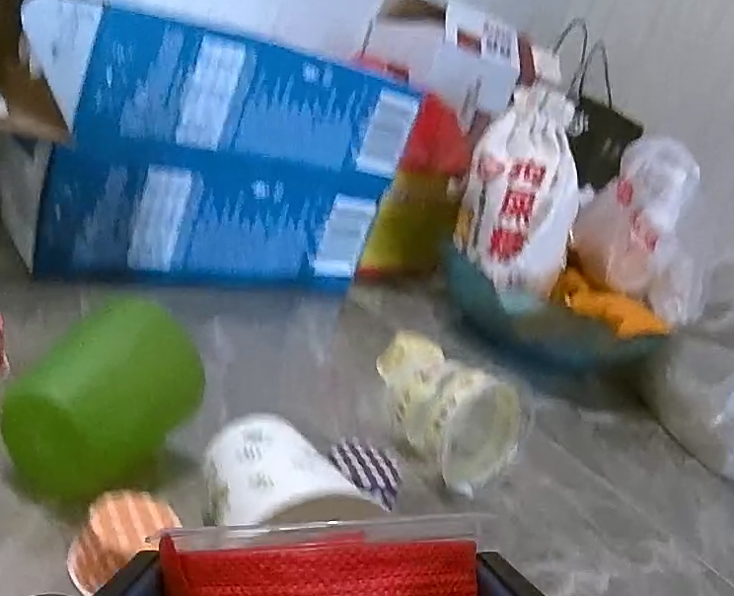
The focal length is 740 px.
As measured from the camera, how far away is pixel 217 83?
52.4cm

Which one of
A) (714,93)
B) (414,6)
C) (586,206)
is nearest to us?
(586,206)

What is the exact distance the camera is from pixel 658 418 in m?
0.670

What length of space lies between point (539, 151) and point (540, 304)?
0.145 m

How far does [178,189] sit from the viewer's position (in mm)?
549

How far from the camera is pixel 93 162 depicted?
49.4 centimetres

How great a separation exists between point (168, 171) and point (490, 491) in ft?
1.070

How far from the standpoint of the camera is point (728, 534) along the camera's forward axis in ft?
1.636

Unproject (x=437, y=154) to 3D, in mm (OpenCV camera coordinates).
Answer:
(73, -148, 746)

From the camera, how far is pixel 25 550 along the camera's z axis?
26.6cm

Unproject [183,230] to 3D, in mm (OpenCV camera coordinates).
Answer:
(-143, -55, 569)

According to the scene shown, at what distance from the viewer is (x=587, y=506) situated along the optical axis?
0.466m

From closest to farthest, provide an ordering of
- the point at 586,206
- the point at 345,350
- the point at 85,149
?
the point at 85,149 → the point at 345,350 → the point at 586,206

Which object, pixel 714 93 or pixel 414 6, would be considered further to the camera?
pixel 714 93

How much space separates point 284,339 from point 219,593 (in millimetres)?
432

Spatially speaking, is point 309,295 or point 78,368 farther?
point 309,295

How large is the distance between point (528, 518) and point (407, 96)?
393mm

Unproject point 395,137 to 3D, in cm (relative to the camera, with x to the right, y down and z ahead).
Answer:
(2.6, -14.7, 66.4)

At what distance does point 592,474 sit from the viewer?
514 mm

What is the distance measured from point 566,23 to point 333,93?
2.386ft

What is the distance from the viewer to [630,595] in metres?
0.384

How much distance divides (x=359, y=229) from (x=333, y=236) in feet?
0.096

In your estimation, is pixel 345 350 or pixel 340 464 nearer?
pixel 340 464
